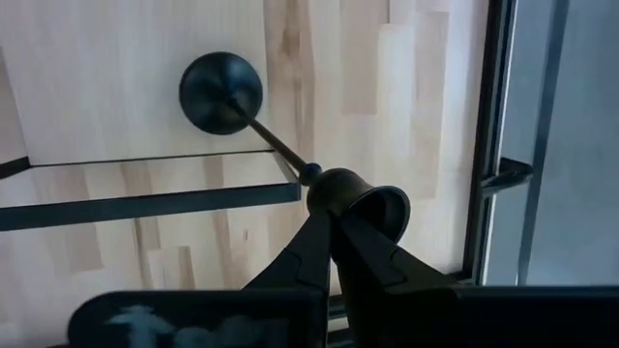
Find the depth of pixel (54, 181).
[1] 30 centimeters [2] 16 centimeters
1
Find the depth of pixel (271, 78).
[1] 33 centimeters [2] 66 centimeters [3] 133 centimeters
1
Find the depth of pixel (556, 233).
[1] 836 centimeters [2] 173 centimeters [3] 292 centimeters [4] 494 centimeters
2
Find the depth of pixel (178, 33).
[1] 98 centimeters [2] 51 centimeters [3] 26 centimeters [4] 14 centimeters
3
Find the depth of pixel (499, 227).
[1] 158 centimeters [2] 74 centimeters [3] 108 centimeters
1
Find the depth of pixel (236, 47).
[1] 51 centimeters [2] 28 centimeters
2
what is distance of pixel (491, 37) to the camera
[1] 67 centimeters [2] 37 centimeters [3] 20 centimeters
2
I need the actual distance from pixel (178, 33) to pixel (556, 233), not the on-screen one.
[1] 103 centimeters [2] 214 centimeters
2
